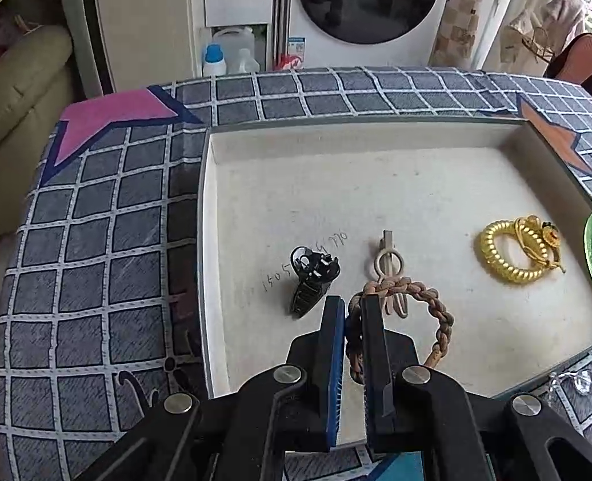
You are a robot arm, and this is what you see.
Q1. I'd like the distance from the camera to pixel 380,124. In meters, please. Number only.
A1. 0.257

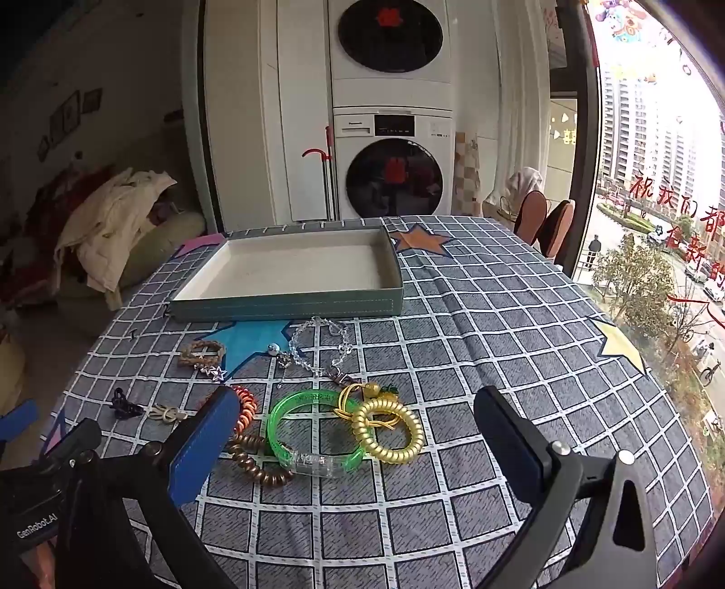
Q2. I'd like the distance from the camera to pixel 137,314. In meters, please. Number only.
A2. 0.345

